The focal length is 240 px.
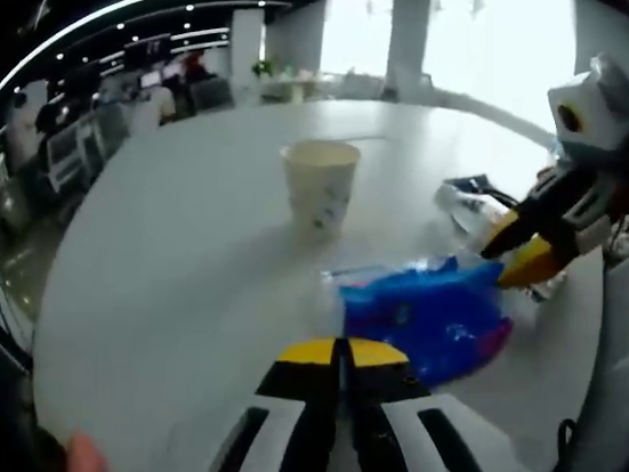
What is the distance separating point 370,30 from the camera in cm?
254.1

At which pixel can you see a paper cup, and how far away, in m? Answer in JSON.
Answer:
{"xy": [321, 186], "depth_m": 0.194}

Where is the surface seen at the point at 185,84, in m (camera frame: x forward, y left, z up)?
(1.718, 1.261, 1.404)

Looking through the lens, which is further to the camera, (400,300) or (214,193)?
(214,193)

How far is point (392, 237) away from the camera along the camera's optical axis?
0.783ft

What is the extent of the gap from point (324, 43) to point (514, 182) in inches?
180.72

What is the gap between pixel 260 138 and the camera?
50.7 cm

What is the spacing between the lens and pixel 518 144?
86.9 cm

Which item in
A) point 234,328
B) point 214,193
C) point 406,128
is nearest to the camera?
point 234,328

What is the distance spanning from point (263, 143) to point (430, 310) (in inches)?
18.18

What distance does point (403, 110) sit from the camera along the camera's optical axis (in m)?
1.007

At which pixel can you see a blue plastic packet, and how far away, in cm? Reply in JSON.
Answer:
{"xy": [434, 317], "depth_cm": 12.2}

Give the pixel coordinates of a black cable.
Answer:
[472,184]

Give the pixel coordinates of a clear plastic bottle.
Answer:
[472, 211]

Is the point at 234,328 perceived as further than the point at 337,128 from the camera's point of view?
No

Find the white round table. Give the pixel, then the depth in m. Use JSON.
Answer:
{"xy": [194, 253], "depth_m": 0.216}

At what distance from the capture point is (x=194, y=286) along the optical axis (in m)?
0.185

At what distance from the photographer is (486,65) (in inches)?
58.37

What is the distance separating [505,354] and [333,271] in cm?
15.9

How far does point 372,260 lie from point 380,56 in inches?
142.03

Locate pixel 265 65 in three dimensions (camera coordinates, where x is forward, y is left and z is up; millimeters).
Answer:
(2839, 783, 2463)

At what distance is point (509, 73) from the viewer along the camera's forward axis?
130.8 centimetres
